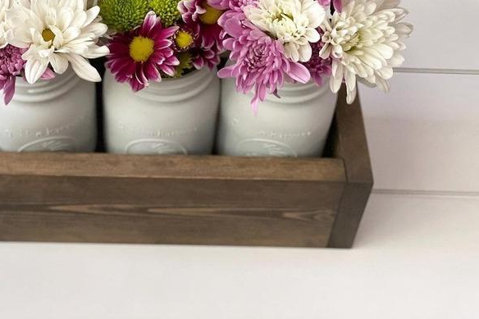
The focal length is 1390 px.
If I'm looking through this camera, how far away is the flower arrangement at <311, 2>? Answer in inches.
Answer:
36.8 in
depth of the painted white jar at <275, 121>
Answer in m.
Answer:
1.019 m
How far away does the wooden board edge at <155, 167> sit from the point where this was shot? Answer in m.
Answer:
1.024 m
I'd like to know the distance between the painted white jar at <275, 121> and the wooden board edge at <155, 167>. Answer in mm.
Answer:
95 mm
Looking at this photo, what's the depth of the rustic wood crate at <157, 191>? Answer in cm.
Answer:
103.7 cm
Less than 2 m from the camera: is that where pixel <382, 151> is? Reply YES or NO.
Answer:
YES
